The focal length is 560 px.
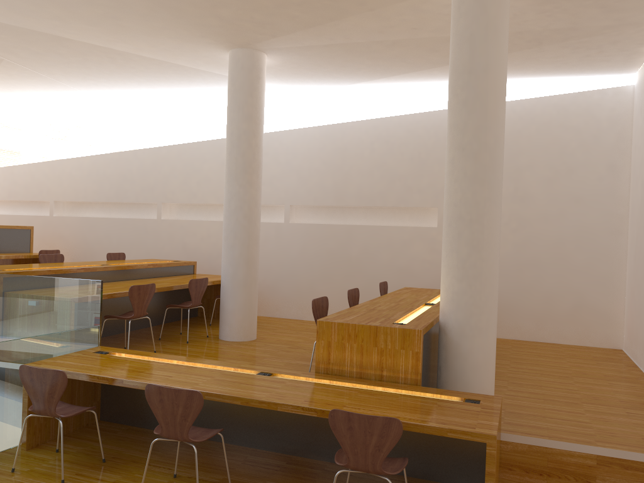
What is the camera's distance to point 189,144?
863 cm

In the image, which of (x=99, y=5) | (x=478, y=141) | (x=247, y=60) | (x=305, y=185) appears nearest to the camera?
(x=478, y=141)

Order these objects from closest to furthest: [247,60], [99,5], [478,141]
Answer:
1. [478,141]
2. [99,5]
3. [247,60]

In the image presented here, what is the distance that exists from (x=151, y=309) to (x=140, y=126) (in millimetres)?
3548

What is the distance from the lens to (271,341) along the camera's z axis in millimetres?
6315

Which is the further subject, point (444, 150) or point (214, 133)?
point (214, 133)

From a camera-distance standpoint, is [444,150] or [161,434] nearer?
[161,434]

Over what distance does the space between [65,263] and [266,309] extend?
112 inches

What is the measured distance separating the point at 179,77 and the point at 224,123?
3.73ft

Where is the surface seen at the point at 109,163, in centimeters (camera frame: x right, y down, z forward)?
(-348, -127, 914)

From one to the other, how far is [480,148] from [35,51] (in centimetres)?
585

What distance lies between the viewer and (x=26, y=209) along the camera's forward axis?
10.0 m

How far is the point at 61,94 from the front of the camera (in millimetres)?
8720

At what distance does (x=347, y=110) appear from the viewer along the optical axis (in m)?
7.89

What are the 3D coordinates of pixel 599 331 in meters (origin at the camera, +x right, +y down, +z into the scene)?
(3.32, 1.07, 6.68)

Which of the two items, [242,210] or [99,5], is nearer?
[99,5]

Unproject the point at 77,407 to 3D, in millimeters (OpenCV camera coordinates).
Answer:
(-1646, 1116, 3756)

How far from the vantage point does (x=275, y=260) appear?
8123mm

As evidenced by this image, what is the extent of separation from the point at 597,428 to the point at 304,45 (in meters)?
4.52

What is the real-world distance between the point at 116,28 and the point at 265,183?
297 centimetres

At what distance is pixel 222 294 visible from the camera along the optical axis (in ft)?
20.7

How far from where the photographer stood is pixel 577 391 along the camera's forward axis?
182 inches

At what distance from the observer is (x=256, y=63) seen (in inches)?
245
